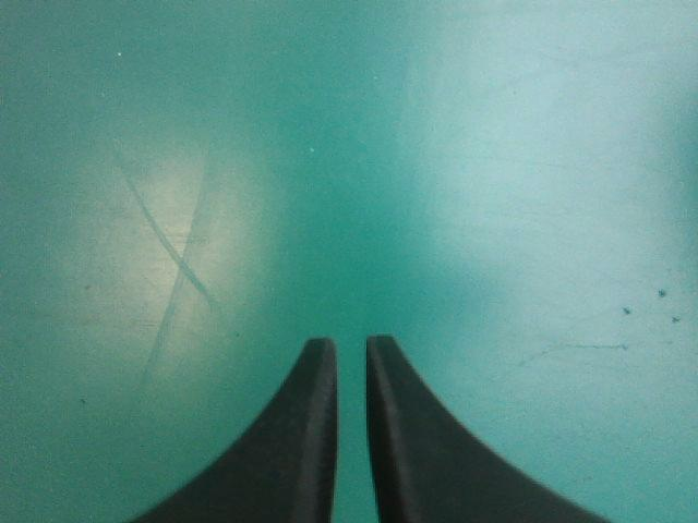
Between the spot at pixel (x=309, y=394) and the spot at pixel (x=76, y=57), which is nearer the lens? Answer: The spot at pixel (x=309, y=394).
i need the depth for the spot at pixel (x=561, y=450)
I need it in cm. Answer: ~19.6 centimeters.
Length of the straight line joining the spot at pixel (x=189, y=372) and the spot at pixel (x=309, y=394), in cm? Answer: ~13.4 centimeters.
